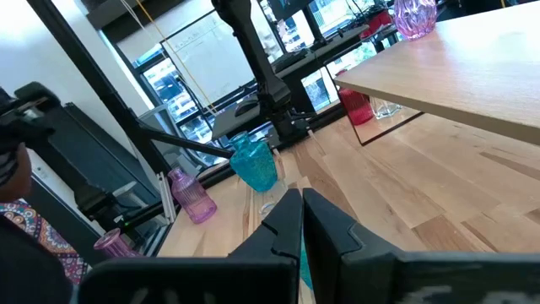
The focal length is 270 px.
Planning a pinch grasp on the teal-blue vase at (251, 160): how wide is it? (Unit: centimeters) 8.5 centimeters.
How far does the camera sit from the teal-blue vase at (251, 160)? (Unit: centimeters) 55.7 centimeters.
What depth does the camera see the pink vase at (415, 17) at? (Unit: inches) 16.3 inches.
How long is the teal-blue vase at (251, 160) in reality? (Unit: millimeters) 133 millimeters.
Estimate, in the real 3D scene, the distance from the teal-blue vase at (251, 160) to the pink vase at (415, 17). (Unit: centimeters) 37.2 centimeters.
